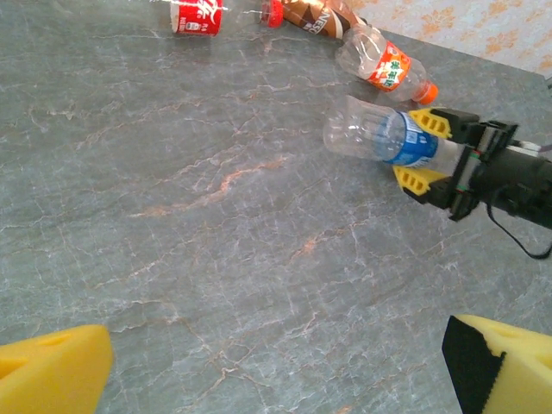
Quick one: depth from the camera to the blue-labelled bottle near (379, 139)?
364 millimeters
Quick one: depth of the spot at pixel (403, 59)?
436 millimeters
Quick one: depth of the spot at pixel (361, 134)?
360 millimeters
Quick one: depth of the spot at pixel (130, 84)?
354 millimeters
